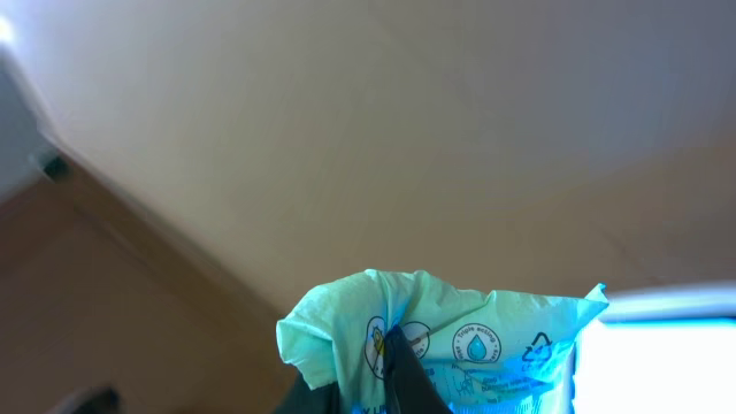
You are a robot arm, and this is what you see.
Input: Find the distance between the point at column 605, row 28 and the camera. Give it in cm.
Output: 13.8 cm
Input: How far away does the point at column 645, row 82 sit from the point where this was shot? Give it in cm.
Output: 14.2 cm
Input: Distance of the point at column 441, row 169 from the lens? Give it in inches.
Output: 9.5 in
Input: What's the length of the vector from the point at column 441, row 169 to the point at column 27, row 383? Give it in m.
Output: 0.881 m
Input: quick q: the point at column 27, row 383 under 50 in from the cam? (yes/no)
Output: yes
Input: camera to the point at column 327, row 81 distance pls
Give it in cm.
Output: 24.3 cm
